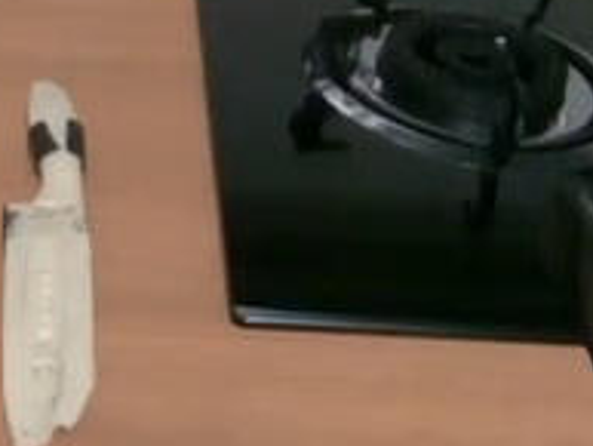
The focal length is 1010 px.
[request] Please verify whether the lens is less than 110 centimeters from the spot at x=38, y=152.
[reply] yes
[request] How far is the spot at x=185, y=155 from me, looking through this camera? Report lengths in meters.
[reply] Its depth is about 0.549 meters.
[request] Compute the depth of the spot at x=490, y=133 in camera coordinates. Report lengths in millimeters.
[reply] Somewhere near 608 millimeters.
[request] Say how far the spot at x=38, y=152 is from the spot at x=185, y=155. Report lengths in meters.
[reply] Around 0.083 meters.
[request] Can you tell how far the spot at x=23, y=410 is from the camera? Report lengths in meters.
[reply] Estimated at 0.387 meters.
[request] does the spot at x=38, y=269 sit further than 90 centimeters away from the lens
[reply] no
